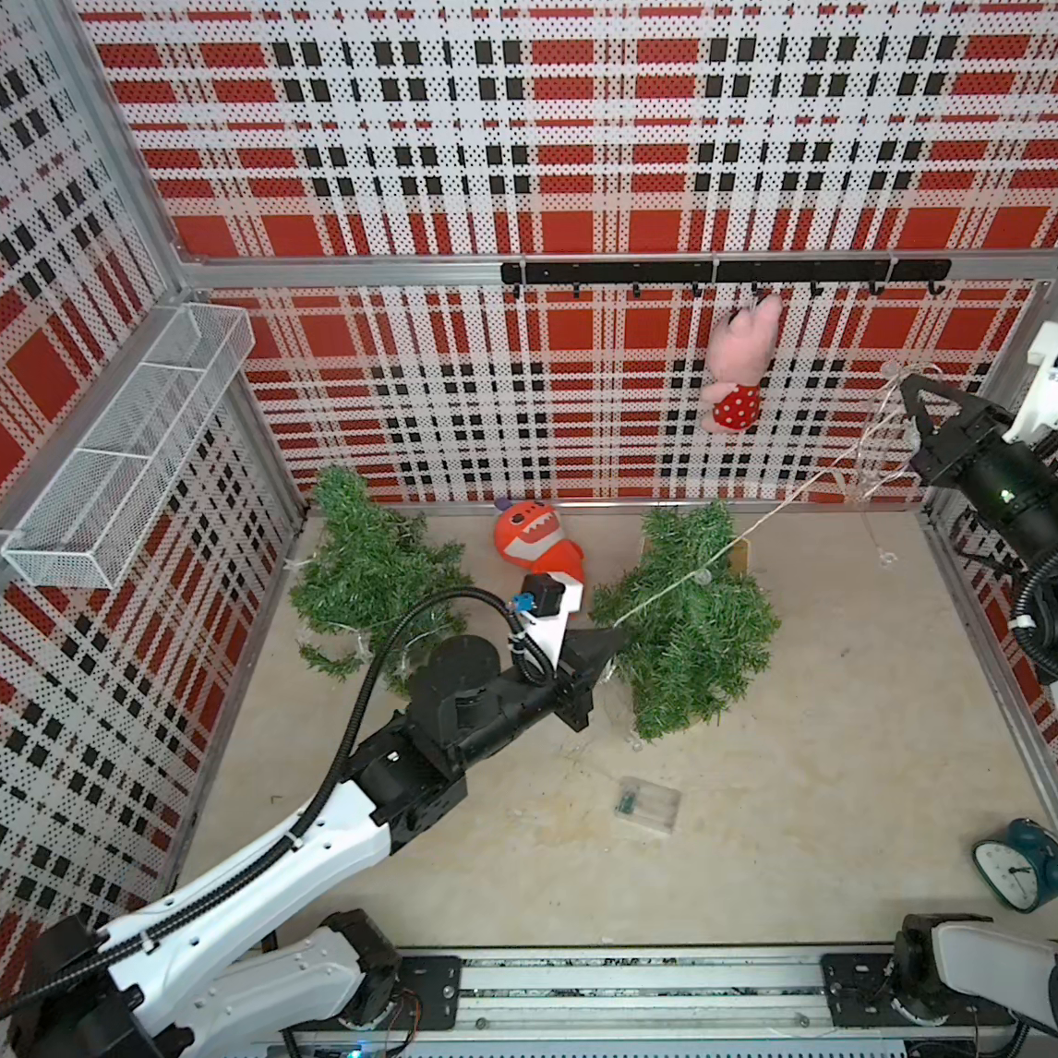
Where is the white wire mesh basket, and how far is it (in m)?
(195, 367), 0.816 m
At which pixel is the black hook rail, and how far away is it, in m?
(695, 276), 0.907 m
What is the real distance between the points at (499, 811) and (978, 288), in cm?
98.0
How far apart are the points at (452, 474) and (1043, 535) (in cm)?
96.2
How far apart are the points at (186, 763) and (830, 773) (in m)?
0.891
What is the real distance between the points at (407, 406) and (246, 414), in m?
0.248
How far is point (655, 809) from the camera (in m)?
0.883
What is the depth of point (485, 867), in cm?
83.6
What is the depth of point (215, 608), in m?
1.026
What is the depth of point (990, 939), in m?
0.584
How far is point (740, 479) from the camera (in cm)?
127.3
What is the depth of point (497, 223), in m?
0.884
